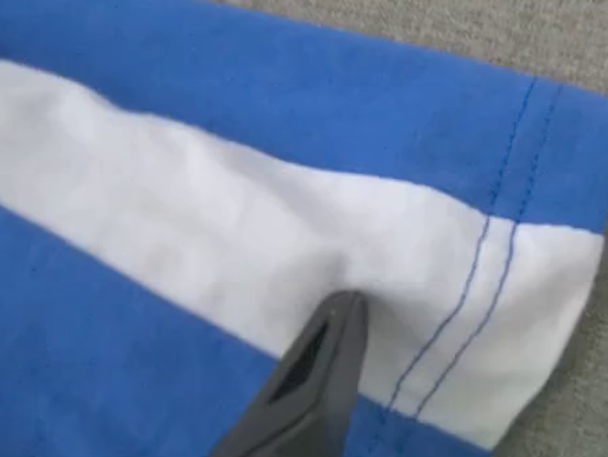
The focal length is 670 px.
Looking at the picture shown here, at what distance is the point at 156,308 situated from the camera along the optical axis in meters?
0.11

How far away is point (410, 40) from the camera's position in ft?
0.43

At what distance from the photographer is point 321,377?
0.09 meters

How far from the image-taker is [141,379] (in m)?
0.11

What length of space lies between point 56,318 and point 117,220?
0.055ft

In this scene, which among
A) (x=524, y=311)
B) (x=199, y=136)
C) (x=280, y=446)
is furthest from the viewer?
(x=199, y=136)

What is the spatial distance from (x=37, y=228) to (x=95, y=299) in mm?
15

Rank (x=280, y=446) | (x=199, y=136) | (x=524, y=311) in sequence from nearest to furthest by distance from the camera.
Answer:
(x=280, y=446)
(x=524, y=311)
(x=199, y=136)

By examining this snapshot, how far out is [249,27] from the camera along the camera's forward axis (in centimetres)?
13.3

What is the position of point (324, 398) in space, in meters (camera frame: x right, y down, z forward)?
(0.003, 0.021, 0.086)

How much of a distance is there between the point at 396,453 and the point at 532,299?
0.03 metres

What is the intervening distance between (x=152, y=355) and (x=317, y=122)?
0.05 meters

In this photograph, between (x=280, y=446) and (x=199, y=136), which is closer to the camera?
(x=280, y=446)

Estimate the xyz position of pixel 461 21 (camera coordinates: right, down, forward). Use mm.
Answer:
(30, -41, 129)

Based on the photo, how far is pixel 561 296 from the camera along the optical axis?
0.10 m

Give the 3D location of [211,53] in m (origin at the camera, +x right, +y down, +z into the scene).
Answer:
(-0.016, -0.033, 0.133)

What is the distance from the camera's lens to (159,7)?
140 millimetres

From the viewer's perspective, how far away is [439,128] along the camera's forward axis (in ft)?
0.37

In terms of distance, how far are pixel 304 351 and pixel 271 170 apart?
0.117ft

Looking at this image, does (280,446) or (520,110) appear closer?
(280,446)

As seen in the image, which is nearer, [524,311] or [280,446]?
[280,446]

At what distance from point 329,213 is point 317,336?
0.02 metres

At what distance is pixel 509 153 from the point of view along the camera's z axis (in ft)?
0.35
